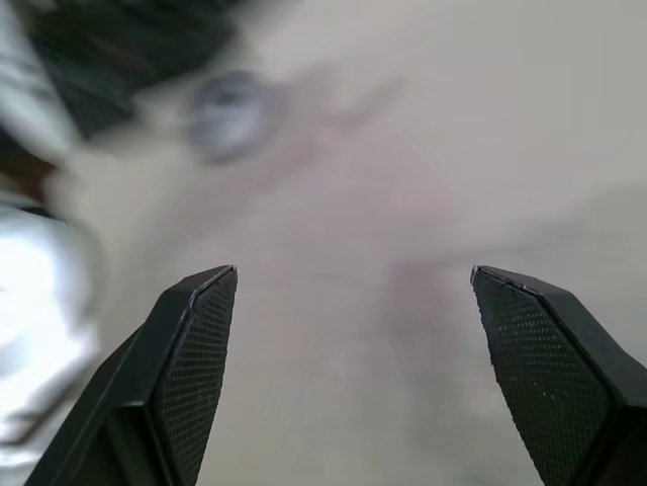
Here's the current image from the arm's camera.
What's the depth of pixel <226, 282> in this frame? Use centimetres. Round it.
9
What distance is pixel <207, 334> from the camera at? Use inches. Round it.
3
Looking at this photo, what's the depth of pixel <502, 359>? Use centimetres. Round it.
9
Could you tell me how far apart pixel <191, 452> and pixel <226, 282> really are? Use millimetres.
37
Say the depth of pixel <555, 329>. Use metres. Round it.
0.07
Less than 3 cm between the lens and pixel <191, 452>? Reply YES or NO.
NO
